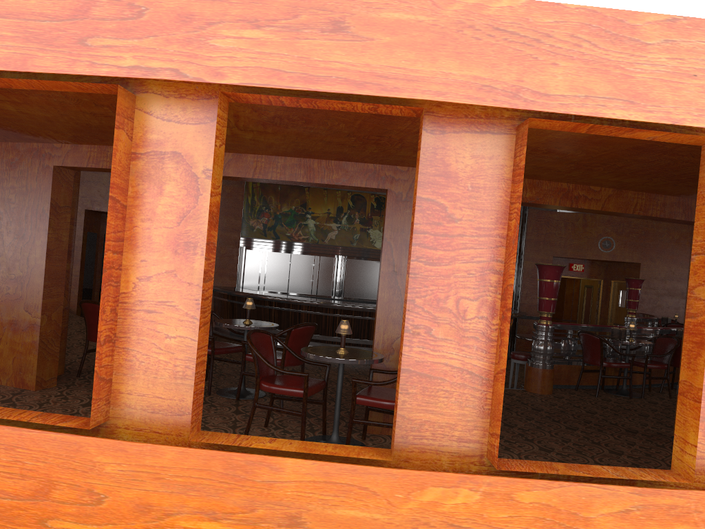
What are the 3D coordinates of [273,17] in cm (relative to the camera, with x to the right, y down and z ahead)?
(-31, -101, 243)

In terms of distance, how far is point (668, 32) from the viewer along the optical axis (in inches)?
95.9

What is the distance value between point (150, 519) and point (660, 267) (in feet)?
47.7

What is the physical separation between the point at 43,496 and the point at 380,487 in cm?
138

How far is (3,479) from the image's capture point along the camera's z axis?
8.30ft

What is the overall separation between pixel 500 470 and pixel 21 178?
504cm

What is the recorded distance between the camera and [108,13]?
97.3 inches

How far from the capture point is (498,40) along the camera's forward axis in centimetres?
241

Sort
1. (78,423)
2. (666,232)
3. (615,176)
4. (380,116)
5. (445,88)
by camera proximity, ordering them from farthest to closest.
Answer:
(666,232) → (615,176) → (380,116) → (78,423) → (445,88)

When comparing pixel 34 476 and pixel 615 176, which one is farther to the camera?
pixel 615 176

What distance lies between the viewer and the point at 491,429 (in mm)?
2615

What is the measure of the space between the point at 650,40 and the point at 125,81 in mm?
2203

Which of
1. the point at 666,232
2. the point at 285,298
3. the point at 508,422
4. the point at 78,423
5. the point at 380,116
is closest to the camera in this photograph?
the point at 78,423

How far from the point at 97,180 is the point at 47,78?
1070cm

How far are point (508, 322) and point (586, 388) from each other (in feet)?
21.2

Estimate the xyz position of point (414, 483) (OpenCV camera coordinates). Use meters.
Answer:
(0.25, 0.84, 2.43)

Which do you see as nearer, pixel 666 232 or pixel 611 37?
pixel 611 37

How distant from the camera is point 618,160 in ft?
13.4

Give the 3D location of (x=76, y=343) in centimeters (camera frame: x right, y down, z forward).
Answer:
(-376, 96, 832)

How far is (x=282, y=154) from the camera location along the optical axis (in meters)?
5.03

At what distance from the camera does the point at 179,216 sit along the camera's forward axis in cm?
267

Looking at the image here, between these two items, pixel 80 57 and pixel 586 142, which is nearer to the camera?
pixel 80 57

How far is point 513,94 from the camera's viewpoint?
242cm
